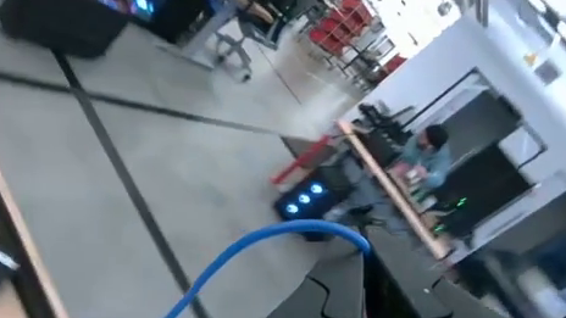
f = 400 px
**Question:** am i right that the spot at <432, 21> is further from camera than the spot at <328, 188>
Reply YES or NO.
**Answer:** YES

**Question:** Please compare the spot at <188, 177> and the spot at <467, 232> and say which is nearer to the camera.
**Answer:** Between the spot at <188, 177> and the spot at <467, 232>, the one that comes first in depth is the spot at <188, 177>.

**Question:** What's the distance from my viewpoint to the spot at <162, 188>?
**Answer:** Seen from the camera, the spot at <162, 188> lies at a depth of 2.14 metres.

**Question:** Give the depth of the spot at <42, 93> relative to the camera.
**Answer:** The depth of the spot at <42, 93> is 1.96 metres.

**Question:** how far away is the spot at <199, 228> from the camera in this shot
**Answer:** The camera is separated from the spot at <199, 228> by 2.14 metres.

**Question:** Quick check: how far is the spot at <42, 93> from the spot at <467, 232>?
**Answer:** A straight line from the spot at <42, 93> to the spot at <467, 232> would be 3.02 metres long.

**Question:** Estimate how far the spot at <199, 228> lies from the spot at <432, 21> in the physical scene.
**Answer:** As the crow flies, the spot at <432, 21> to the spot at <199, 228> is 3.68 metres.

